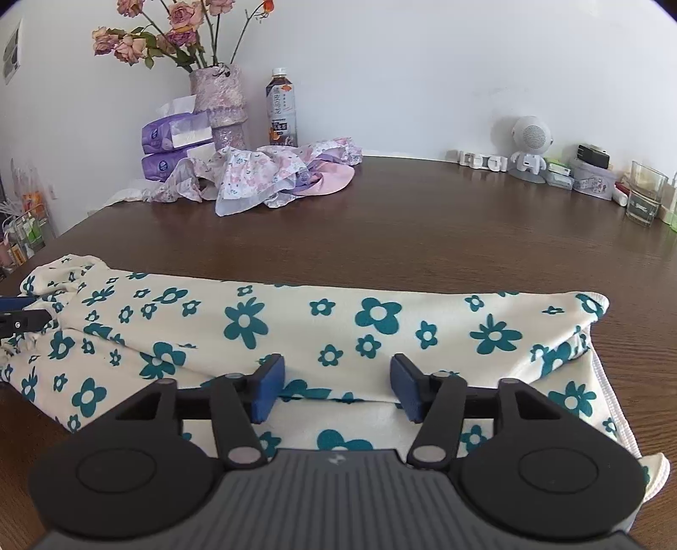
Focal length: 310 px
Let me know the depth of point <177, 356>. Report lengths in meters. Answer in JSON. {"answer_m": 0.167}
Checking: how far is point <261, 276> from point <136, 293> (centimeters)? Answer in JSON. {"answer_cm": 11.0}
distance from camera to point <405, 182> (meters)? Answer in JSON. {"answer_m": 0.472}
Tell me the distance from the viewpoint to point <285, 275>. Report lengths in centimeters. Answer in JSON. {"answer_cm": 26.3}
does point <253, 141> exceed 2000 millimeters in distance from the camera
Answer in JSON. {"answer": false}
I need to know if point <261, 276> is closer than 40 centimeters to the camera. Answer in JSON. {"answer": true}
